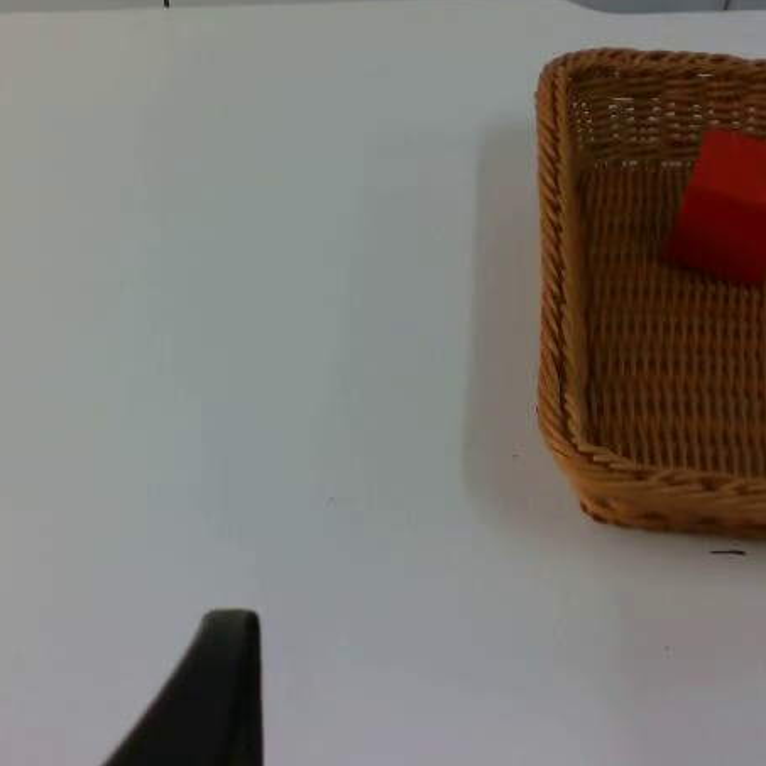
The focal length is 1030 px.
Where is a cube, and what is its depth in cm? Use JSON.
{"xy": [736, 202], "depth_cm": 48.4}
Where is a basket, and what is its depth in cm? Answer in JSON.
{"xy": [690, 291], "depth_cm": 52.0}
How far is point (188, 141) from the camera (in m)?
0.633
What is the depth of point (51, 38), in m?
0.708
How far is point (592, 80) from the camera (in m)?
0.558
